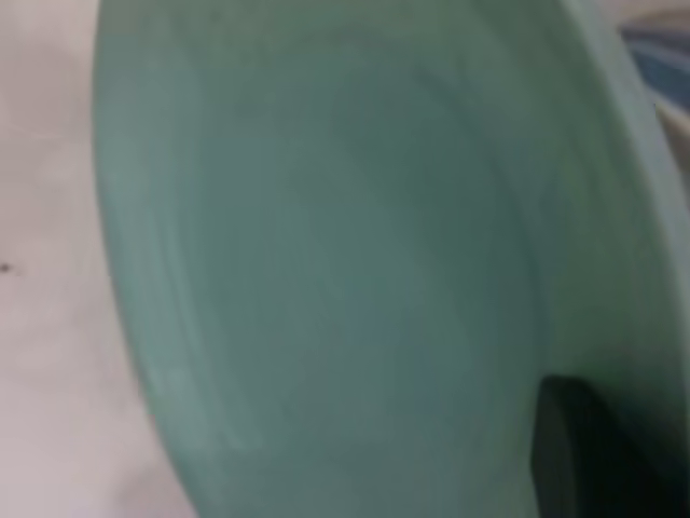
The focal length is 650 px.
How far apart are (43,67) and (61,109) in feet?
0.086

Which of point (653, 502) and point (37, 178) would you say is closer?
point (653, 502)

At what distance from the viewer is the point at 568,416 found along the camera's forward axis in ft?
0.352

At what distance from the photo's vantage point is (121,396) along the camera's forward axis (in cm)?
32.0

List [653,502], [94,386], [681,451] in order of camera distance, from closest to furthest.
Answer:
[653,502] < [681,451] < [94,386]

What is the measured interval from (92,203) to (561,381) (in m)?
0.285

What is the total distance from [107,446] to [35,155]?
0.153m

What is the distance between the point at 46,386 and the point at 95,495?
55 mm

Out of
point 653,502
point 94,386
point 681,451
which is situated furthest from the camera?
point 94,386

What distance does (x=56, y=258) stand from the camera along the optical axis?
33.0 centimetres

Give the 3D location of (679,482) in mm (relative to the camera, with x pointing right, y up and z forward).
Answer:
(55, -35, 106)

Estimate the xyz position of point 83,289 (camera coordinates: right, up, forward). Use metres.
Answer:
(-0.128, -0.013, 0.330)

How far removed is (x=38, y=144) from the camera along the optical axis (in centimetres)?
34.5

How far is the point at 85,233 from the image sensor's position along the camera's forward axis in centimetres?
33.9

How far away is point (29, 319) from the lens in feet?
1.042

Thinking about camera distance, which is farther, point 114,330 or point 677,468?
point 114,330

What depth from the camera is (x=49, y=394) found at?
31.1cm

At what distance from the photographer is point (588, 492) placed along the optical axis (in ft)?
0.285

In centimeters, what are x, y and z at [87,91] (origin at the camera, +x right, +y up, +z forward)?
(-13.7, 9.5, 36.2)

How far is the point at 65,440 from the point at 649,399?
0.269 m

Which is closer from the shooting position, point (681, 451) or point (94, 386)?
point (681, 451)

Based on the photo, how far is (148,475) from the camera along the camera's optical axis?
0.313 m

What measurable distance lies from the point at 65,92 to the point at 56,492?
20.6cm
